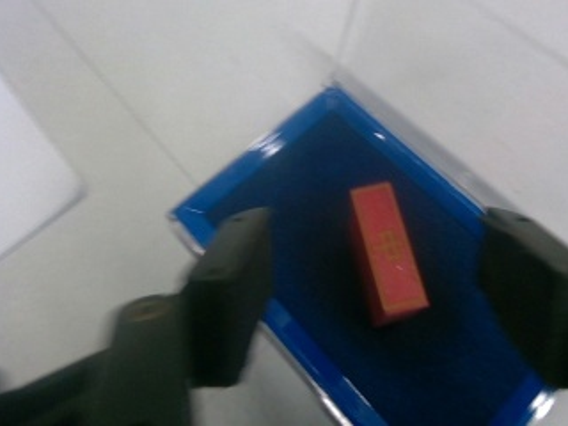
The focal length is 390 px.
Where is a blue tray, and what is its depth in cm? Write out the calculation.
Location: (433, 370)
Endpoints: (297, 359), (478, 210)
Apparent size = sqrt((478 - 297)**2 + (359 - 210)**2) = 234 px
Real size ~ 8.0 cm
Depth = focal length * real size / apparent size = 390 * 8.0 / 234 = 13.3 cm
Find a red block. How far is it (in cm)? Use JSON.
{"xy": [394, 288], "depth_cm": 9.0}
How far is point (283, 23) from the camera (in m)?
0.196
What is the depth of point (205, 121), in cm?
17.5
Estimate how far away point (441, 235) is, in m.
0.139
